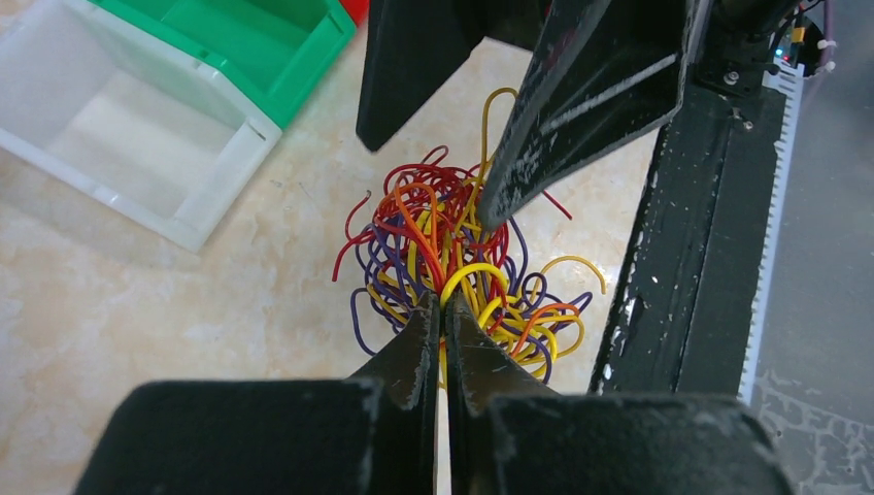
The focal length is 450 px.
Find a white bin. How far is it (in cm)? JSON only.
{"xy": [126, 118], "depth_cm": 38.4}
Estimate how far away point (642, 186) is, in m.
0.423
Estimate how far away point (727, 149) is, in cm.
43.7
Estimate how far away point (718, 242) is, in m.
0.408
